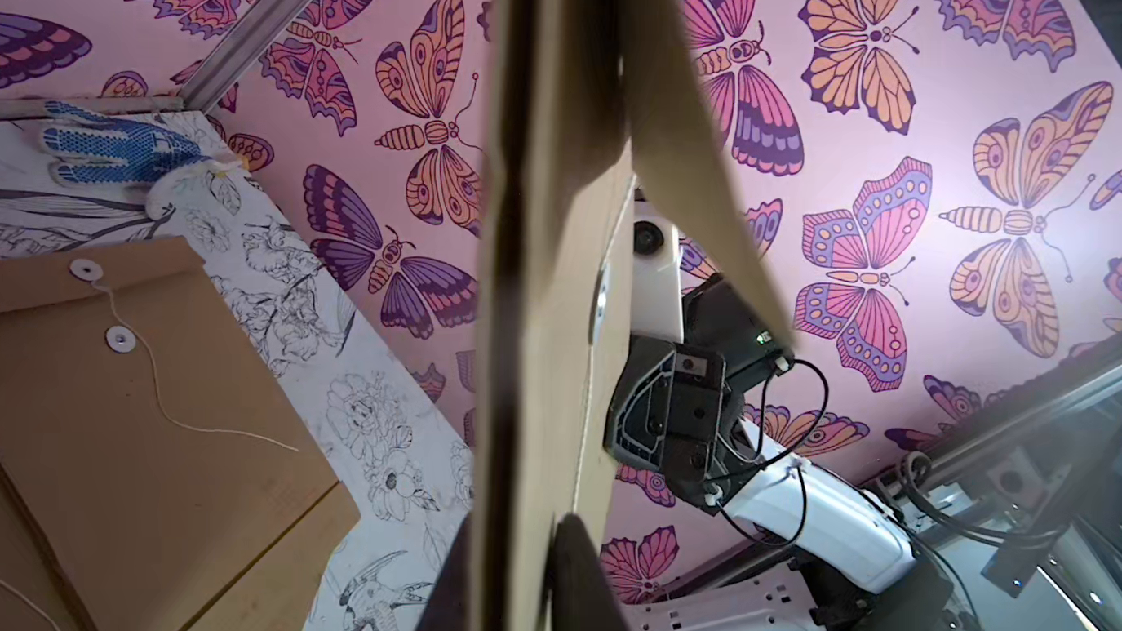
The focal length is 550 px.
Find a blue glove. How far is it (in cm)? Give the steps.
Position in the image: (110, 149)
Endpoints: (114, 184), (129, 120)
Apparent span = √((129 − 114)² + (184 − 120)²) = 66 px
True span ≈ 7.1 cm
Distance = focal length × true span ÷ apparent span = 550 × 7.1 ÷ 66 = 59.2 cm
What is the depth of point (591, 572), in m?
0.075
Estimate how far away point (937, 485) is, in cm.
73.1
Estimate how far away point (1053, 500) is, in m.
0.605
